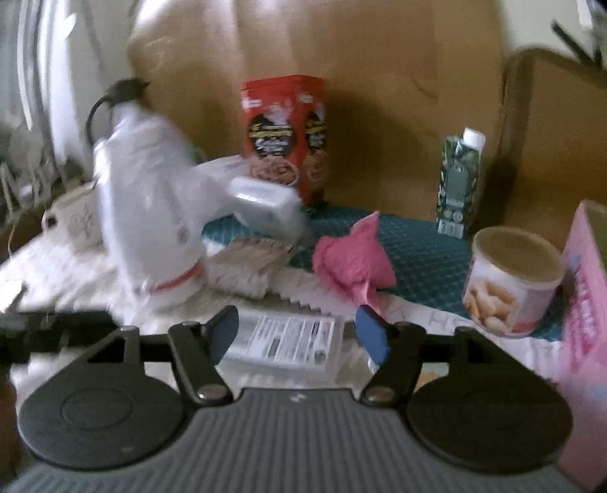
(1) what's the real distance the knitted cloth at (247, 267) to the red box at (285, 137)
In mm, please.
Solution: It's about 176 mm.
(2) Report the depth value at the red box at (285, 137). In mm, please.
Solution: 327 mm from the camera.
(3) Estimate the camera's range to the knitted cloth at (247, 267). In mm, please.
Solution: Around 241 mm.
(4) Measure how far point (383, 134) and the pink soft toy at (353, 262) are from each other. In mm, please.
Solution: 251 mm or so.
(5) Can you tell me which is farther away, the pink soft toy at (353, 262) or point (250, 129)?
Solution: The farther one is point (250, 129).
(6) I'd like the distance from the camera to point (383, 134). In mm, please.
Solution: Around 369 mm.
